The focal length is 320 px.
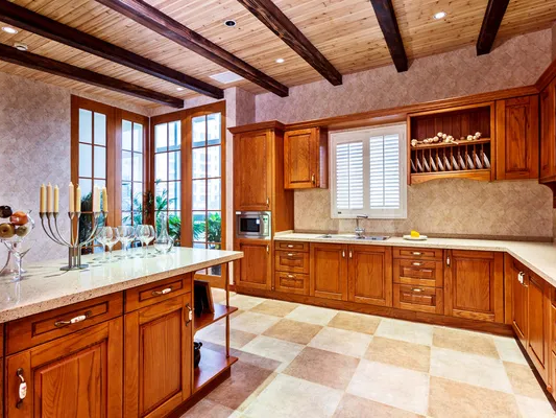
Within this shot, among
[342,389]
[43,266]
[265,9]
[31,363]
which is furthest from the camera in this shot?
[265,9]

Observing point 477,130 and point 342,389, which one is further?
point 477,130

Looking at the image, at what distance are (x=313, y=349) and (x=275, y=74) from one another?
3.46 m

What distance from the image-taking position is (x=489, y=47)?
11.2 ft

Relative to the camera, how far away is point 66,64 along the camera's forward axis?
3.94 m

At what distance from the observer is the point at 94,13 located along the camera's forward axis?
291 centimetres

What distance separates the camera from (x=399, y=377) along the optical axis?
92.7 inches

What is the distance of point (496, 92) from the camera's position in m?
3.21

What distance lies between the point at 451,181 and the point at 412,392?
249 centimetres

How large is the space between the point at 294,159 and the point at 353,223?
1185mm

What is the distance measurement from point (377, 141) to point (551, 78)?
1.79 meters

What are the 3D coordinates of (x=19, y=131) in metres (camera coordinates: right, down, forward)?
(-3.36, -1.01, 4.20)

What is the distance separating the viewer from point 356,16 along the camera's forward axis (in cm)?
303

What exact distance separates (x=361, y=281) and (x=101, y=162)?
4345 mm

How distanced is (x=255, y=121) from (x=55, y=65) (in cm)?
267

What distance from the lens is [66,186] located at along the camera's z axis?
15.5ft

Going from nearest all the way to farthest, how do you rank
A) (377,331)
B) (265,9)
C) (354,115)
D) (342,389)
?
(342,389)
(265,9)
(377,331)
(354,115)

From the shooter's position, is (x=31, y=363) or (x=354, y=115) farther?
(x=354, y=115)

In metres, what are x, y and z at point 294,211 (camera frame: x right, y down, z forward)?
(0.25, 0.04, 4.81)

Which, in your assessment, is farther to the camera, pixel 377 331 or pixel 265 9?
pixel 377 331

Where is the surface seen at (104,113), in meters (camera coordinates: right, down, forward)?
(-2.78, -1.54, 5.18)

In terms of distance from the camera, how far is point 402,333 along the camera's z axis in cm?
317

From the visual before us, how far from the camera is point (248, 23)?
3140 mm
